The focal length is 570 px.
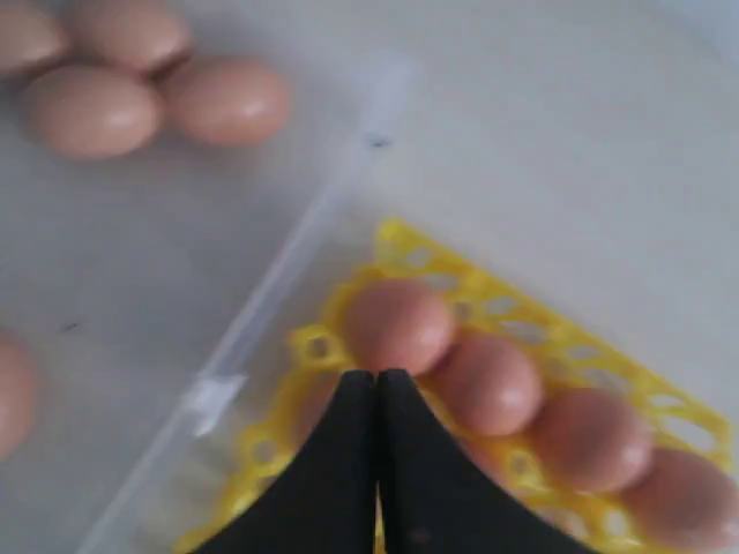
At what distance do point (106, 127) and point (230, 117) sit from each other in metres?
0.050

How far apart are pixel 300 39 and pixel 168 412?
0.209 meters

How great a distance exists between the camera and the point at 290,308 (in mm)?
287

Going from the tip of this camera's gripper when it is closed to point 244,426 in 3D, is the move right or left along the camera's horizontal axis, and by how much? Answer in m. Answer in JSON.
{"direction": "left", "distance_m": 0.060}

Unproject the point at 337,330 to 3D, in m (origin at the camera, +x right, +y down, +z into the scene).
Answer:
(-0.013, 0.033, 0.247)

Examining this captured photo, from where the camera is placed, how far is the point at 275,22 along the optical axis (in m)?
0.319

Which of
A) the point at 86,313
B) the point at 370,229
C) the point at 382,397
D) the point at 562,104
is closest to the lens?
the point at 382,397

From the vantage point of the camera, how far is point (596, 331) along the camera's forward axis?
1.044 ft

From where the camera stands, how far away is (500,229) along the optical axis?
12.59 inches

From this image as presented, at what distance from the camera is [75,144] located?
23.8cm

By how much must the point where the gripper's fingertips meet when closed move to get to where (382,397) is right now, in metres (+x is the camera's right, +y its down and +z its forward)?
(0.001, -0.008, -0.019)

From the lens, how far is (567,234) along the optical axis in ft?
1.074

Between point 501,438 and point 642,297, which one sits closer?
point 501,438

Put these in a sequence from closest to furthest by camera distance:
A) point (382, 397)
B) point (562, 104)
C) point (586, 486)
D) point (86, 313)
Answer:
1. point (382, 397)
2. point (586, 486)
3. point (86, 313)
4. point (562, 104)

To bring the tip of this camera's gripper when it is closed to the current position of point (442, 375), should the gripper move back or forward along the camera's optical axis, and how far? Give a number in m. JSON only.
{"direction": "forward", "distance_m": 0.119}

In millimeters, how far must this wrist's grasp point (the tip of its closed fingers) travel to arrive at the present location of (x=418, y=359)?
104

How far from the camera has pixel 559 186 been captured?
0.333 meters

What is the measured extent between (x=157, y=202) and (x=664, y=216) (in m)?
0.288

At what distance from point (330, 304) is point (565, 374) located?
0.110 meters

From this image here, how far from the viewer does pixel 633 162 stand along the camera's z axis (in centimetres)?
34.8

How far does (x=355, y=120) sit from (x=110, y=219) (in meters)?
0.136

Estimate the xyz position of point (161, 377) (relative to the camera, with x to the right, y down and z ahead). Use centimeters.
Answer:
(-9.7, 5.8, 26.7)

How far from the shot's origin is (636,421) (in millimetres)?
231

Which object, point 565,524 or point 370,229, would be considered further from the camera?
point 370,229

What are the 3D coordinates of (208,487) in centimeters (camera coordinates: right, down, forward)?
(-7.3, 10.7, 26.4)

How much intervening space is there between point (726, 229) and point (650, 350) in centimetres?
9.6

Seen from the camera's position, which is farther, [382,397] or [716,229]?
[716,229]
